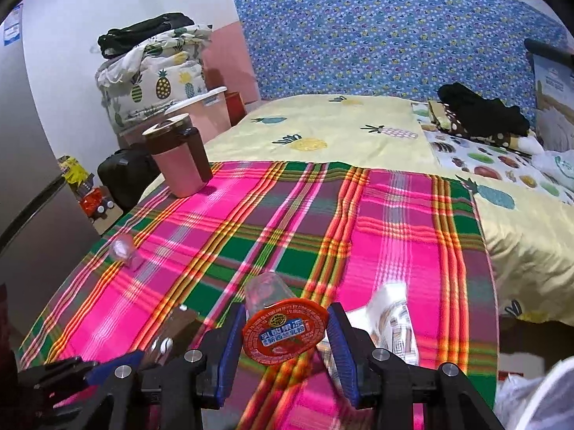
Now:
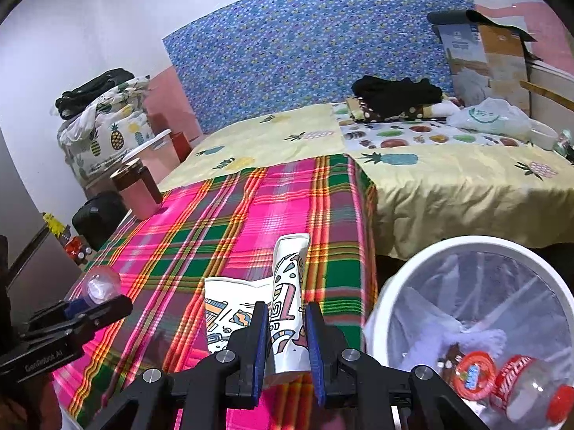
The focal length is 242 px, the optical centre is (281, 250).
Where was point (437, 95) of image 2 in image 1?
[525, 129]
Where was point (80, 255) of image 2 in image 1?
[100, 209]
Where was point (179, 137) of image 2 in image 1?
[234, 98]
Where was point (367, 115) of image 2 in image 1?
[455, 127]
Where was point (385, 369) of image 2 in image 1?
on the gripper
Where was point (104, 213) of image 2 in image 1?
[132, 169]
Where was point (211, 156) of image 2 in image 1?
[270, 126]
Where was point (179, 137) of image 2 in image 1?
[234, 97]
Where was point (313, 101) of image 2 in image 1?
[390, 92]
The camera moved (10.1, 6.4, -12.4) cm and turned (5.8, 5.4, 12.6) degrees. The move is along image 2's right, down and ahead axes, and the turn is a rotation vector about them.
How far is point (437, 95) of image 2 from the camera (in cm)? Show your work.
Match in image 1: (525, 129)
Lens distortion: too large to triangulate
Estimated depth ≈ 73.1 cm
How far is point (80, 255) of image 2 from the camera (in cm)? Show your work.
Match in image 1: (100, 209)
Lens distortion: too large to triangulate
Estimated depth ≈ 91.0 cm
